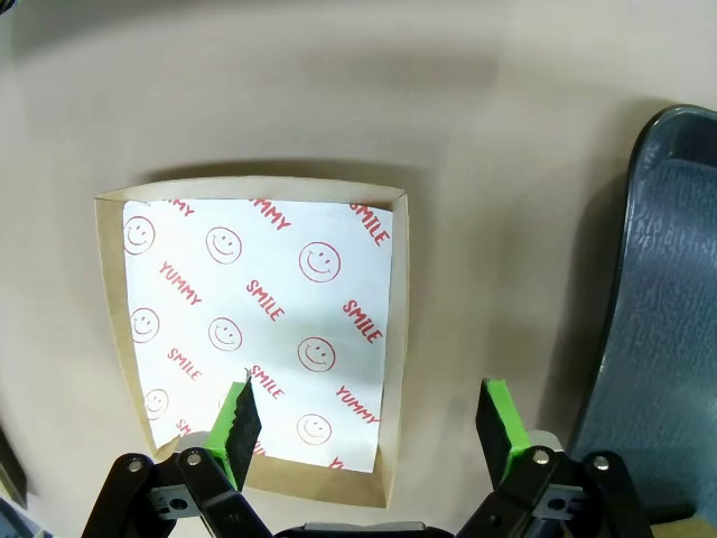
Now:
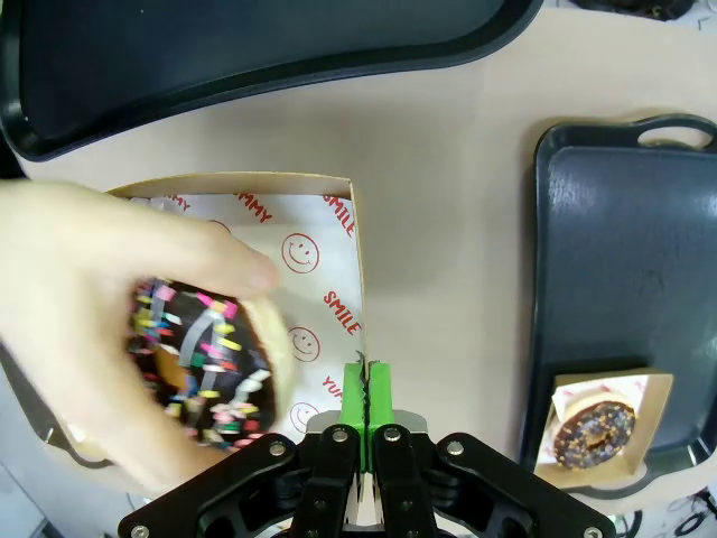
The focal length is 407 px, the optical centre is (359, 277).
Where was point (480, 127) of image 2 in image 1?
[518, 92]
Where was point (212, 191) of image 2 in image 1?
moved
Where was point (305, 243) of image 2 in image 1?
moved
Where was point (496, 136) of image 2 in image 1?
[549, 114]
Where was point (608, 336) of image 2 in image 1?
[660, 476]
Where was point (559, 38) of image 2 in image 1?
out of view
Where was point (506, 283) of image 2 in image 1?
[524, 392]
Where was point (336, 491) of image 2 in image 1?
on the gripper
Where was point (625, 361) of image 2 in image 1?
[670, 504]
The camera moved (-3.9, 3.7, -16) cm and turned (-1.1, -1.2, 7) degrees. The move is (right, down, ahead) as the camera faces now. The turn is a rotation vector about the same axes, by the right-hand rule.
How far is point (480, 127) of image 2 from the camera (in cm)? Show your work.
Match in image 1: (518, 92)
Lens distortion: too large to triangulate
Estimated depth ≈ 29.6 cm
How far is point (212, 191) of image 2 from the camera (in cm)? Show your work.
Match in image 1: it moved, so can't triangulate
Estimated depth ≈ 16.7 cm
